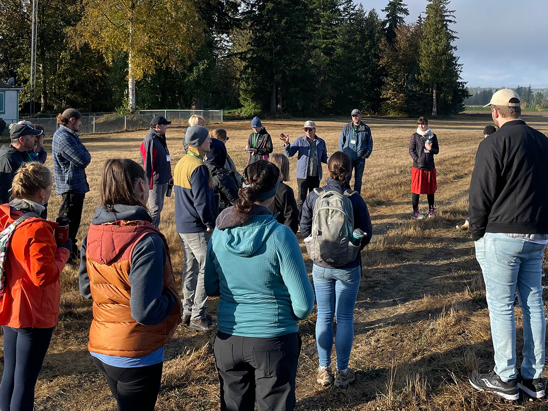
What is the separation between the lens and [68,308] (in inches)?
233

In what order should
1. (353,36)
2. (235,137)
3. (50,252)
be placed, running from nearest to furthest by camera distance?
(50,252)
(235,137)
(353,36)

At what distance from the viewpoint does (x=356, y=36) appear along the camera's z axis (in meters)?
60.8

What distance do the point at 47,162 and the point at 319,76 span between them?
39.6 metres

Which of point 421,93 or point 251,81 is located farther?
point 421,93

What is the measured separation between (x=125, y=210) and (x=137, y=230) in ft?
0.47

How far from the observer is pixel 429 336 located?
5342mm

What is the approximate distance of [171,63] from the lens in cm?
3832

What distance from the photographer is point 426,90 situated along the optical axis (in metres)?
65.7

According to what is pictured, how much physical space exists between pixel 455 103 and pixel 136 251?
235 feet

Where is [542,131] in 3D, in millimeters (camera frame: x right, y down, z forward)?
(18458, -5125, 39721)

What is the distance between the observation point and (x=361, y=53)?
61.3m

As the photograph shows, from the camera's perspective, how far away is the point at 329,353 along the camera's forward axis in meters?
4.39

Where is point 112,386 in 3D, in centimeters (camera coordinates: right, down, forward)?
(-89, 99, 302)

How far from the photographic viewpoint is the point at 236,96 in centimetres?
5843

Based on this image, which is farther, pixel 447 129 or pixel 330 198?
pixel 447 129

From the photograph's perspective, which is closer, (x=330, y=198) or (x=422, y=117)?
(x=330, y=198)

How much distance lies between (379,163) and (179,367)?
15679mm

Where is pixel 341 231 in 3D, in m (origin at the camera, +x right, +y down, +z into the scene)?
(0.49, 0.19, 4.13)

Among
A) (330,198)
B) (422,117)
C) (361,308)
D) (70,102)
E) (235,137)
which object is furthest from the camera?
(70,102)

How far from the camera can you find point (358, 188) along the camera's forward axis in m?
11.3

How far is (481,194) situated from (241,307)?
2.03 metres

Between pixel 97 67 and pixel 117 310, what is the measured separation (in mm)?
42176
